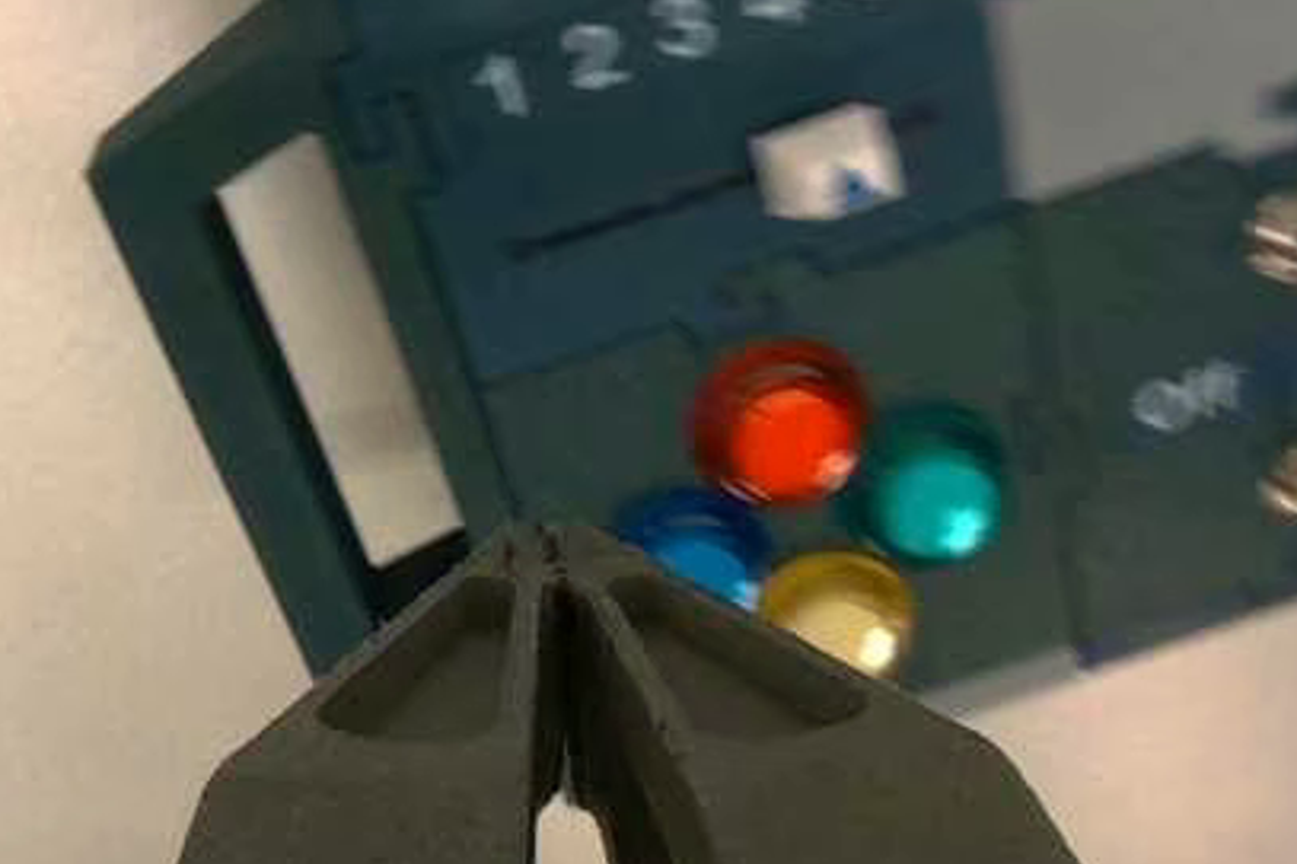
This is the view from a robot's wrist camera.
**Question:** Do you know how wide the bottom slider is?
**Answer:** 2.5cm

